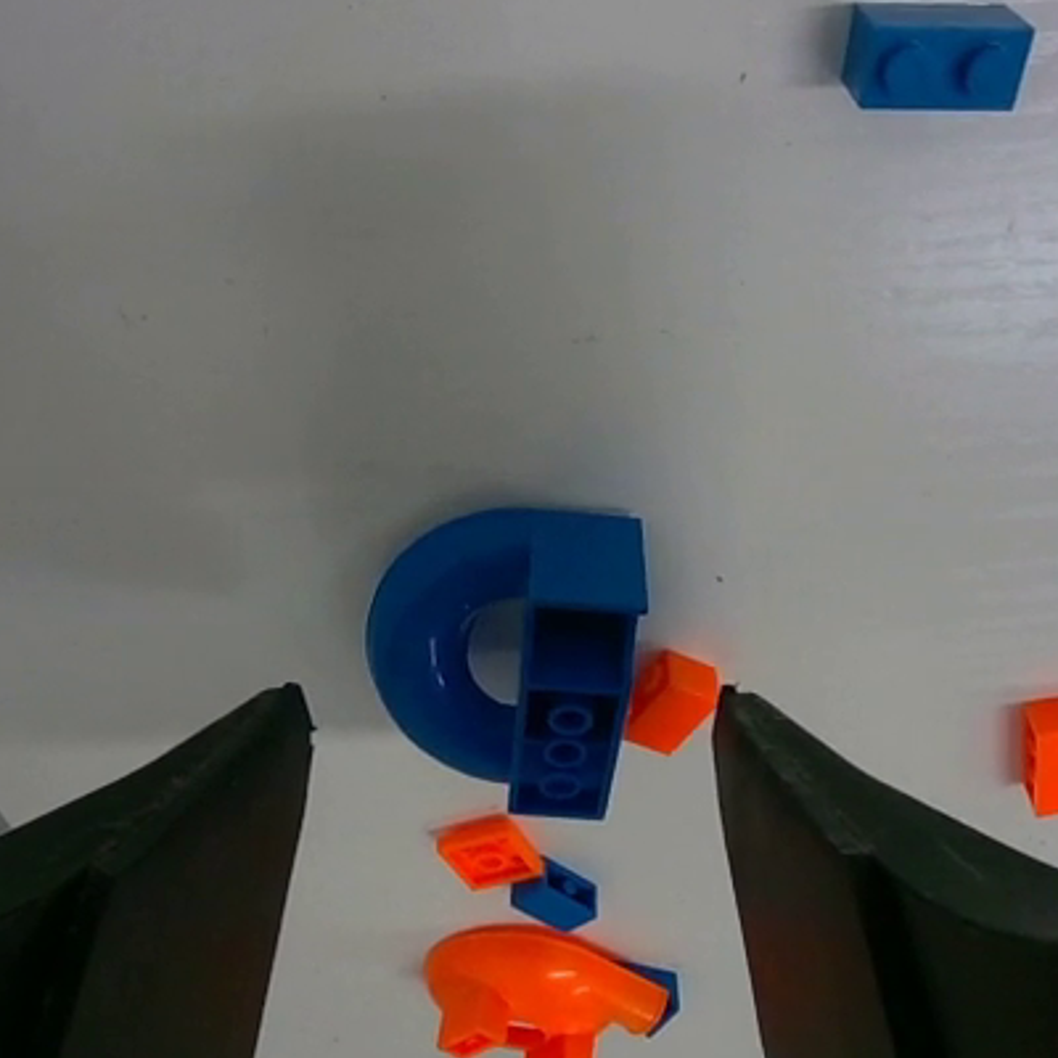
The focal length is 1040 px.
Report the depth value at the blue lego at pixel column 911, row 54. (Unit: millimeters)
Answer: around 101 millimeters
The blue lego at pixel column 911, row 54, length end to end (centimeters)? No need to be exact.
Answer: around 2 centimeters
